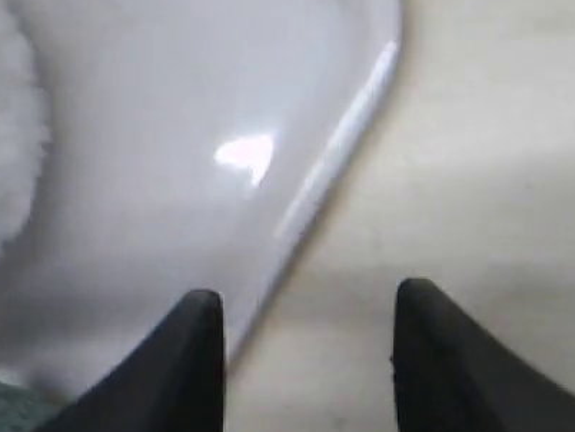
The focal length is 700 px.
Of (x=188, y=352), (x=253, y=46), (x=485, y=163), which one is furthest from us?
(x=253, y=46)

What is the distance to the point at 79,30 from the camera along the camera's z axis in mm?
203

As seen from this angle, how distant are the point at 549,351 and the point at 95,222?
0.124 m

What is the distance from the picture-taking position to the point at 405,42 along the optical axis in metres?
0.167

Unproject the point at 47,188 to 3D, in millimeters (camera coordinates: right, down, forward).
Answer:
(-71, -8, 208)

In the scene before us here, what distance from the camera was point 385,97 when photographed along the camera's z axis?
0.555 feet

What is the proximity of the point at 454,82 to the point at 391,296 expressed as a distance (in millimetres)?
53

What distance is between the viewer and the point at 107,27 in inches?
7.86

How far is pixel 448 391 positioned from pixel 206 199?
0.111 metres

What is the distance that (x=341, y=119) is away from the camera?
173 mm

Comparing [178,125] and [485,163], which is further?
[178,125]

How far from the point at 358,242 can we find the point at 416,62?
0.150ft

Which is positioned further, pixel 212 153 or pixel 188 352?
pixel 212 153

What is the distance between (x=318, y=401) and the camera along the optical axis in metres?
0.178

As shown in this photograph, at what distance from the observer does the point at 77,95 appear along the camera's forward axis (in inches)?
8.02

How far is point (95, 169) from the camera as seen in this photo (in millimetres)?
202

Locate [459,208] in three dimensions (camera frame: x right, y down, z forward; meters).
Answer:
(0.040, -0.002, 0.163)

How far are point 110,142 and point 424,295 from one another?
0.391 ft

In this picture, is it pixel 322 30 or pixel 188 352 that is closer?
pixel 188 352

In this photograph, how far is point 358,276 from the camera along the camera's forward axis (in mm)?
173

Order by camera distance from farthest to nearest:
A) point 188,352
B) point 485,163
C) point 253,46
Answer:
point 253,46
point 485,163
point 188,352

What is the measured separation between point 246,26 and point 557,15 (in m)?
0.075

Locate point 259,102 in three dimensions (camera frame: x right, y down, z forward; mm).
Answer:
(-7, -29, 180)
